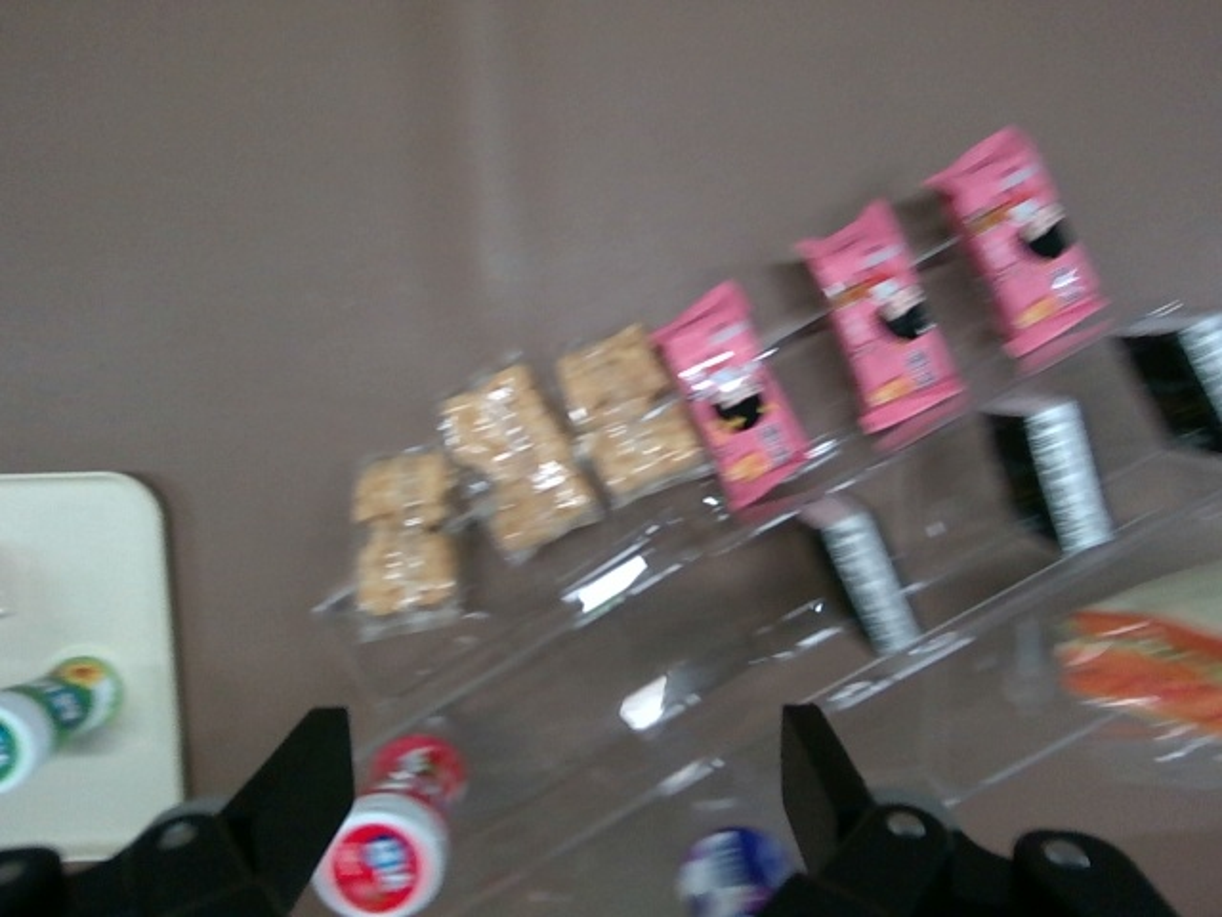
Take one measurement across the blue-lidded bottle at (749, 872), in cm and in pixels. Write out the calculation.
Physical size ≈ 5.2 cm
Endpoints: (680, 872), (791, 872)
Apparent size = 791 − 680 = 111 px
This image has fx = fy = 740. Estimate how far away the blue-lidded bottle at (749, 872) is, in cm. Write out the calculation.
Depth = focal length × physical size / apparent size = 740 × 5.2 / 111 = 34.7 cm
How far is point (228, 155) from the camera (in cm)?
47.6
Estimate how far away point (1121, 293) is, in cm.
48.7
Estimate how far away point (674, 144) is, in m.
0.48
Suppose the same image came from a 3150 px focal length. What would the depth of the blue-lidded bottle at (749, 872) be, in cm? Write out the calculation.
Depth = focal length × physical size / apparent size = 3150 × 5.2 / 111 = 147.6 cm
